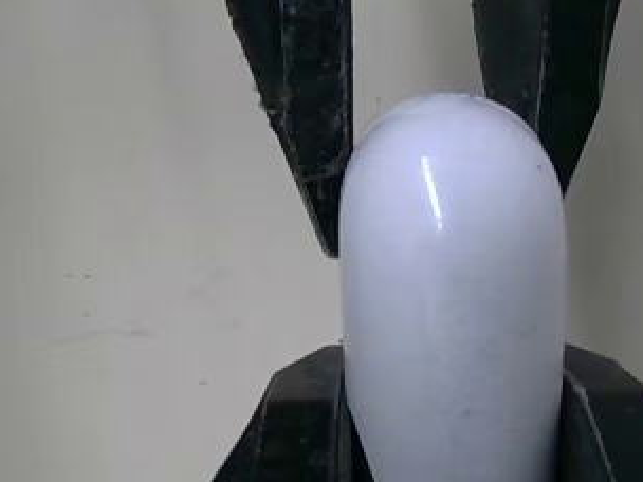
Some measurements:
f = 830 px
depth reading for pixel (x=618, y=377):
75 millimetres
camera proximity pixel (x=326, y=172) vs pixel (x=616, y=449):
Pixel (x=616, y=449)
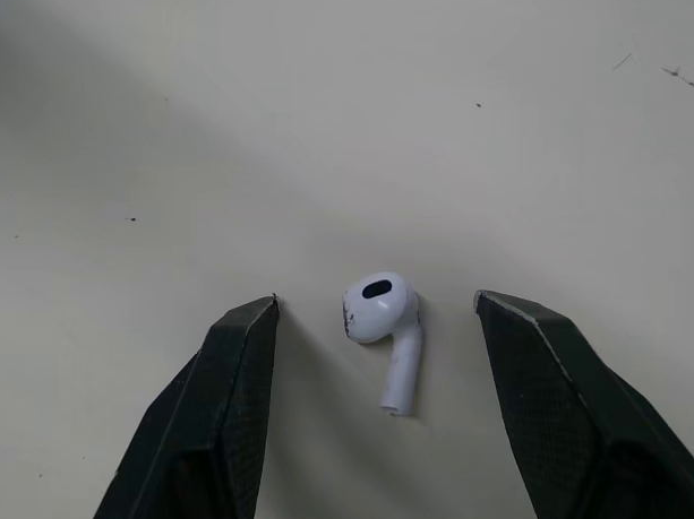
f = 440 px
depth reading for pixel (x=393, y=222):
107 millimetres
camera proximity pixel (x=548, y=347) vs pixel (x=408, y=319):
Pixel (x=548, y=347)
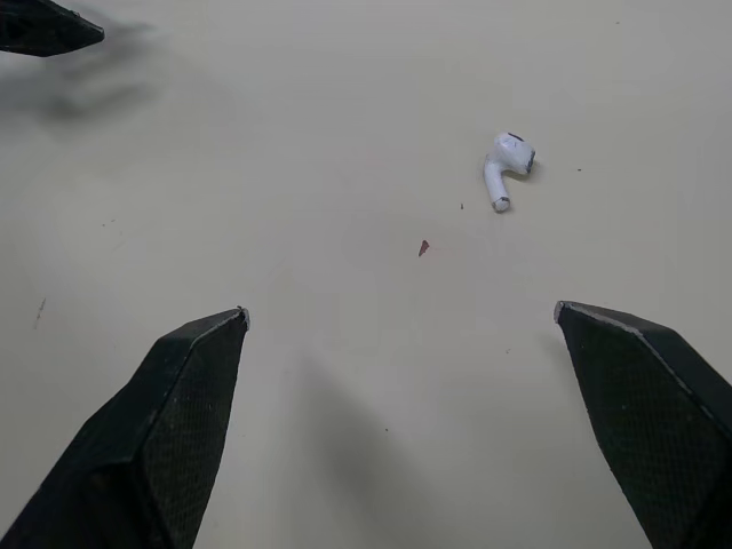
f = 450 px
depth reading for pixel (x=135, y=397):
64 millimetres
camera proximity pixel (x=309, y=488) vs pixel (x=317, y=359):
Pixel (x=309, y=488)
